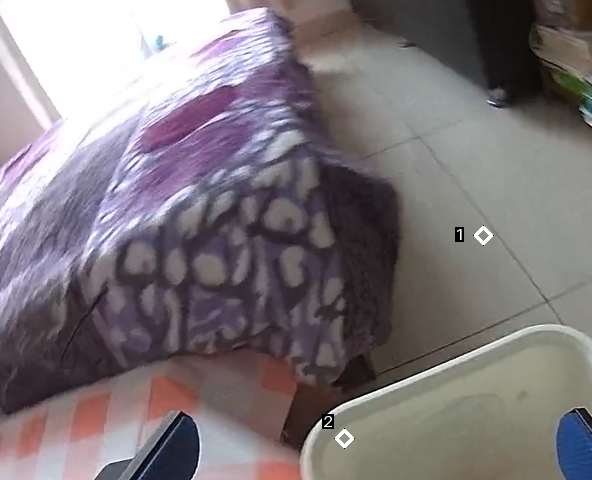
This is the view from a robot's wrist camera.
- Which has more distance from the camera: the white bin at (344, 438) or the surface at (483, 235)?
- The surface at (483, 235)
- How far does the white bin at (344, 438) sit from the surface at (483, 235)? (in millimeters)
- ~538 mm
